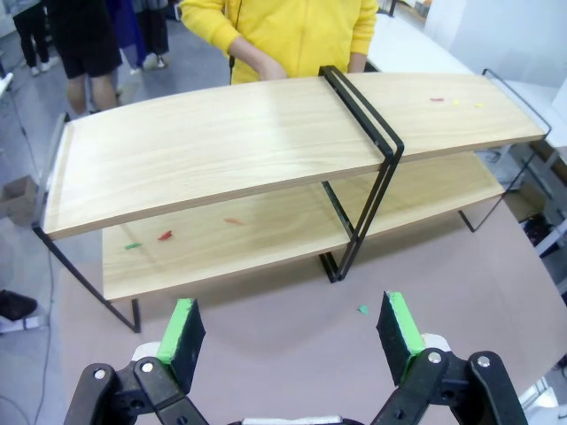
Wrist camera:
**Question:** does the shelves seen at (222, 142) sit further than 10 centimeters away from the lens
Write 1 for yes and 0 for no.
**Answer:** 1

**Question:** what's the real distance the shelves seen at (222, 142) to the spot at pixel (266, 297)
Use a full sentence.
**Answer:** The direct distance between the shelves seen at (222, 142) and the spot at pixel (266, 297) works out to 35.1 centimeters.

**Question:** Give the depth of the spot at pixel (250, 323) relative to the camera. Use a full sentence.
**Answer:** The photo places the spot at pixel (250, 323) at a depth of 57.9 centimeters.

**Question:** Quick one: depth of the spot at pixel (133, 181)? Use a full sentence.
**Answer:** From where the picture was taken, the spot at pixel (133, 181) is about 32.3 centimeters away.

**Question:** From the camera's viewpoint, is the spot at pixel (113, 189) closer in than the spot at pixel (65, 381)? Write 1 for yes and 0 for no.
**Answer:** 1

